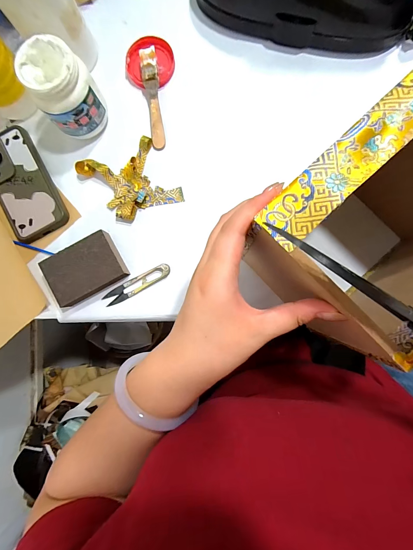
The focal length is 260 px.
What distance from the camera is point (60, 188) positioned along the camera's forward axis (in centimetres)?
37.5

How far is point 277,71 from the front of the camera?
1.228 ft

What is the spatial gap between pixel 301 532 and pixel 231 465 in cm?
5.2

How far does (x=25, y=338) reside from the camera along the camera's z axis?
674 mm

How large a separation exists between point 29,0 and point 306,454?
1.668 ft

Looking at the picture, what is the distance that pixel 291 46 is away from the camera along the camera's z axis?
374mm

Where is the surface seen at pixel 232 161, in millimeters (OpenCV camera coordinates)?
(37, -162, 368)

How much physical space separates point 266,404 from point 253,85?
1.384 feet

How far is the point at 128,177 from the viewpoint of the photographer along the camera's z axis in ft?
1.204

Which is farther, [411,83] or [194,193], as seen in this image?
[194,193]

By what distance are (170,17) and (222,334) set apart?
47.4 centimetres

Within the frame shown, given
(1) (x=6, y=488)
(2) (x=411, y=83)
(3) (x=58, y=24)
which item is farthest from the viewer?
(1) (x=6, y=488)

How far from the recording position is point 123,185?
36.8 centimetres

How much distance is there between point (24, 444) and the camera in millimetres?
643

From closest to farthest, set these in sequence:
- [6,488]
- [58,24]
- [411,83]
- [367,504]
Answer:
[367,504] < [411,83] < [58,24] < [6,488]

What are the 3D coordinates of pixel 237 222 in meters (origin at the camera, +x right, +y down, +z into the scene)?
(0.023, -0.039, 0.189)

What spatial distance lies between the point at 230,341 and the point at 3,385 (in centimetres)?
64.9

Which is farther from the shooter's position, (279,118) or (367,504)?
(279,118)

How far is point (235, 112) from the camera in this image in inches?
15.01

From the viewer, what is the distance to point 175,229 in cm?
36.5

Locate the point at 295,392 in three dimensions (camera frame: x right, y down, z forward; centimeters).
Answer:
(9.9, 13.1, 28.8)

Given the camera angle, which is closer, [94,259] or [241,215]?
[241,215]

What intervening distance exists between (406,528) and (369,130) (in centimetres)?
23.8
